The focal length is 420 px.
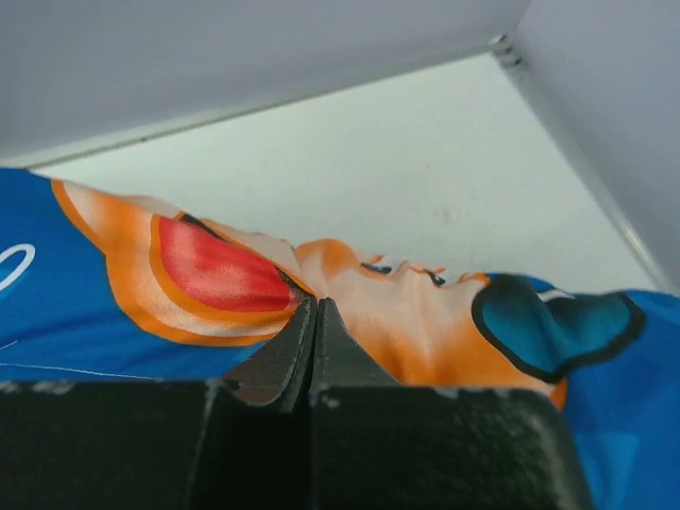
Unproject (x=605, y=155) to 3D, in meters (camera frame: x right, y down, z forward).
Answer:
(0.428, -0.159, 0.658)

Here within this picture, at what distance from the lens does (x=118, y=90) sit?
0.512 metres

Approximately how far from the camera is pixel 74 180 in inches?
21.15

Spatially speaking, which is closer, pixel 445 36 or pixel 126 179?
pixel 126 179

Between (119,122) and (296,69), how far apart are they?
0.255m

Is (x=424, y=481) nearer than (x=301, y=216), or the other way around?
(x=424, y=481)

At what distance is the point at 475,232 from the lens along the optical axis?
1.872ft

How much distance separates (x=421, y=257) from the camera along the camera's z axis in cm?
54.6

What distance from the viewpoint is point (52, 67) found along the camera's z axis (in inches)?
17.79

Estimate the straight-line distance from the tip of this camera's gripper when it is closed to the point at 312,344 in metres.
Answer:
0.047

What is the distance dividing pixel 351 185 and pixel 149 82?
0.287 m

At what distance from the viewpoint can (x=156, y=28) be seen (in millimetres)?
459

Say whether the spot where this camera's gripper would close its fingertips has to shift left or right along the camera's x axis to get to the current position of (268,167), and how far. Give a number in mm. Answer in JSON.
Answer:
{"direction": "left", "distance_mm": 89}

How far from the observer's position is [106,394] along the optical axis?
0.033 metres

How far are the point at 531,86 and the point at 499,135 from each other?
15.9cm

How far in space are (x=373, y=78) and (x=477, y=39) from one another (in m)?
0.210

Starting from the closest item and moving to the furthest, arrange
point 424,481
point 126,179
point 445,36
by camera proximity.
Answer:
point 424,481, point 126,179, point 445,36

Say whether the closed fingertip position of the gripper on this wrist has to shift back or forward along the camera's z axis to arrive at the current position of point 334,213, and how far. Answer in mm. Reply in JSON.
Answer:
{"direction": "forward", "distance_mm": 408}

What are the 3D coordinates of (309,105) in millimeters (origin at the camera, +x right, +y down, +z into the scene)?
(-40, -224, 623)

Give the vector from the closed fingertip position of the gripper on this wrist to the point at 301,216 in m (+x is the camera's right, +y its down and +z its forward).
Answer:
(-0.042, -0.069, 0.400)

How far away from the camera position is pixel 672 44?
1.729ft

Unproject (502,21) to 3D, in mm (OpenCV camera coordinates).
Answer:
(280, -395, 699)

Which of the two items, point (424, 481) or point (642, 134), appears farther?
point (642, 134)

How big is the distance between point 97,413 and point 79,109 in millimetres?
602

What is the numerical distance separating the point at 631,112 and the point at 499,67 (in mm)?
216

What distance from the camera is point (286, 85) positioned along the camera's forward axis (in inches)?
24.37

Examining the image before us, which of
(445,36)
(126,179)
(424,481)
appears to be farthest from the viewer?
(445,36)
